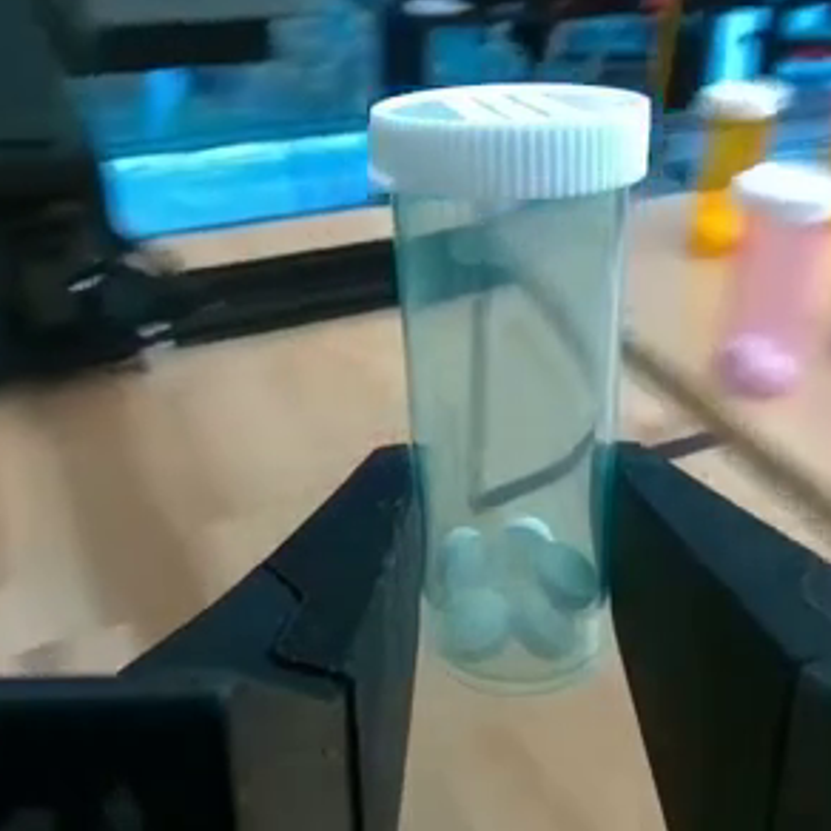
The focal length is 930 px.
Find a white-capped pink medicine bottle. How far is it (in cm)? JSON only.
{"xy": [789, 194], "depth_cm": 24.1}
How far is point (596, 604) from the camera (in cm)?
9.9
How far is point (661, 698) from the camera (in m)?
0.082
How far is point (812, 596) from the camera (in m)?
0.068
